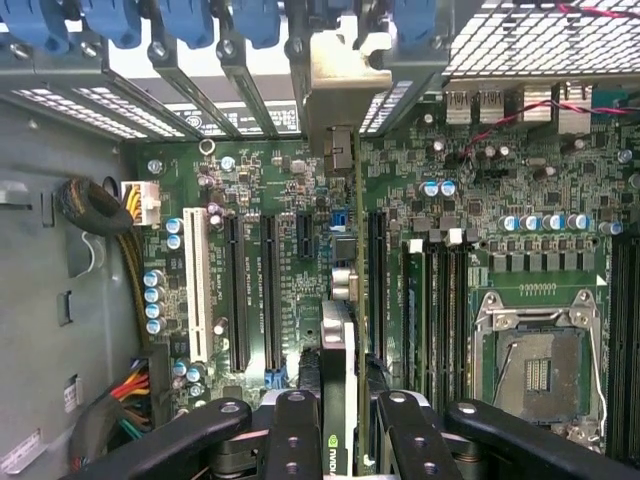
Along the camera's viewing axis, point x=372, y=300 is 9.0 inches out.
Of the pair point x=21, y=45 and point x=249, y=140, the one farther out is point x=249, y=140.
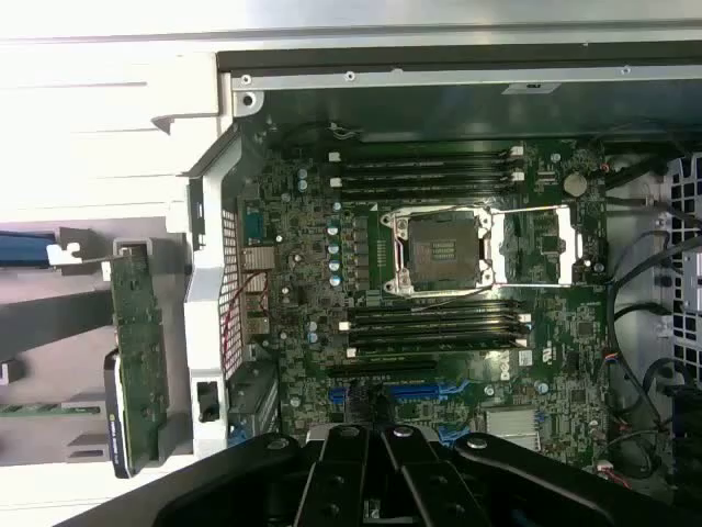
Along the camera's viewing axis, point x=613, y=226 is 14.9 inches out.
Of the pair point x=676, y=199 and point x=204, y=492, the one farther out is point x=676, y=199.
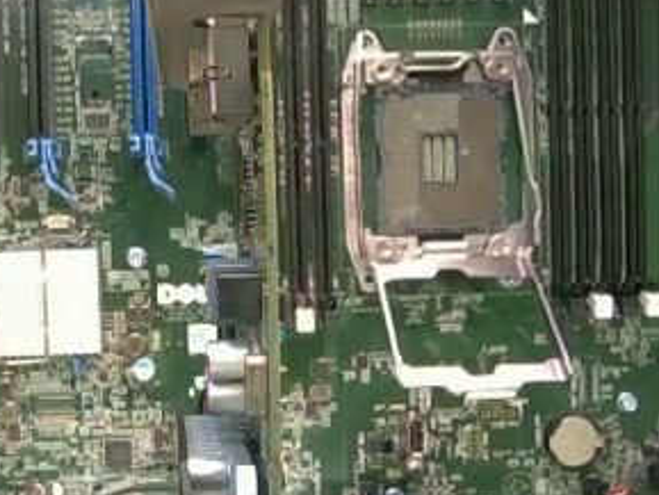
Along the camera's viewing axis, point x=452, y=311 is 14.6 inches out.
